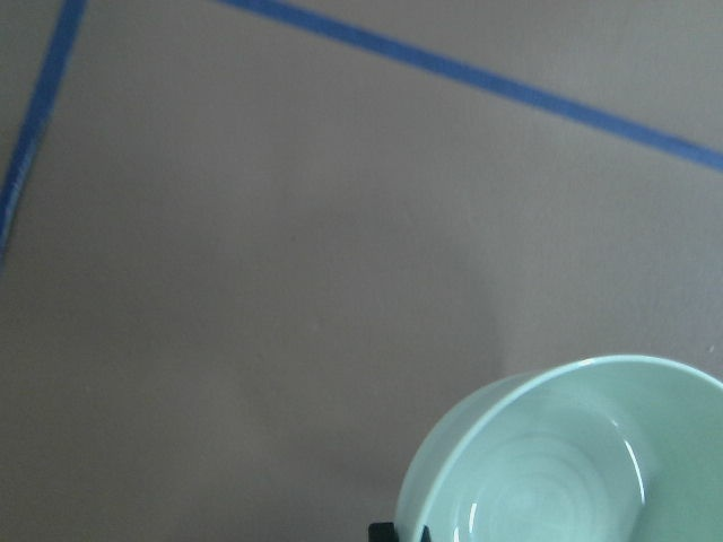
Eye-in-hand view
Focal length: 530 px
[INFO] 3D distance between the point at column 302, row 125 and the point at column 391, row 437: 15 centimeters
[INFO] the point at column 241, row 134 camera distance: 23 centimeters
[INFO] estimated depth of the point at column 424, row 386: 24 centimeters
